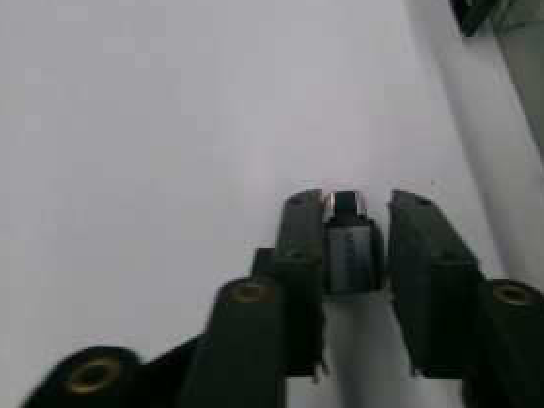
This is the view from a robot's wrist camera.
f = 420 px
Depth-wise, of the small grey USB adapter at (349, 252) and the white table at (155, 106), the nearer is the small grey USB adapter.
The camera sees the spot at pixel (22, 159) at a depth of 13cm.
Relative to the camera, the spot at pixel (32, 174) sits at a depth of 13cm.
